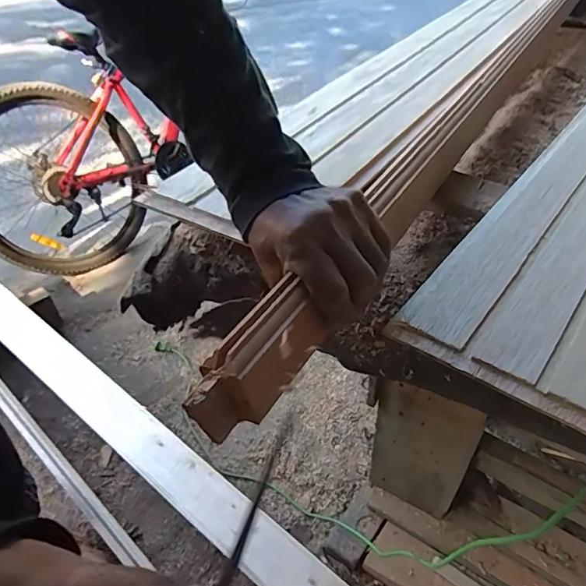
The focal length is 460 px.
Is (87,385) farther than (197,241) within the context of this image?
Yes

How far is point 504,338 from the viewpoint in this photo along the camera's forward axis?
0.340 metres

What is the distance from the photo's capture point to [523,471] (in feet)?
2.452

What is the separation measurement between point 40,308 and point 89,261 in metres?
0.360

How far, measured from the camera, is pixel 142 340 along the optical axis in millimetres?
1557

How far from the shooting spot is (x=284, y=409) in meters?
1.299

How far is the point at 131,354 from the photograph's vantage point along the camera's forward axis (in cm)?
151.4

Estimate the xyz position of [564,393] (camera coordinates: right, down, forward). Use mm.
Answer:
(189, 70, 299)

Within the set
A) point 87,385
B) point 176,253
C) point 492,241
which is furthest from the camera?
point 87,385

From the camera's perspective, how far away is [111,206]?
194.9 centimetres

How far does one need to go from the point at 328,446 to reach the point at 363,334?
0.844m

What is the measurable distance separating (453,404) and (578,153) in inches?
16.18

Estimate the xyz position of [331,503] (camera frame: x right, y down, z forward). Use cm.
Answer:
(9.4, 51.2, 107.3)

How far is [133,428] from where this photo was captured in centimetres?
116.9

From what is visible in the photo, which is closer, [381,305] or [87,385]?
[381,305]

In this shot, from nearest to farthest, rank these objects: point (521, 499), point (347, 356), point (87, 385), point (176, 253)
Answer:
point (347, 356)
point (176, 253)
point (521, 499)
point (87, 385)

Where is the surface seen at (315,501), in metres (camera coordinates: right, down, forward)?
(0.055, 0.509, 1.085)

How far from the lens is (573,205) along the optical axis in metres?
0.480

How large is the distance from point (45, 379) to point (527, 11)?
145.8 centimetres

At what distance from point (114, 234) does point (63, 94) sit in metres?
0.488

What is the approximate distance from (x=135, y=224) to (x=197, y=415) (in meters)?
1.823

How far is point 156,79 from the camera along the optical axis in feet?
1.248

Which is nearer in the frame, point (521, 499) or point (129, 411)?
point (521, 499)
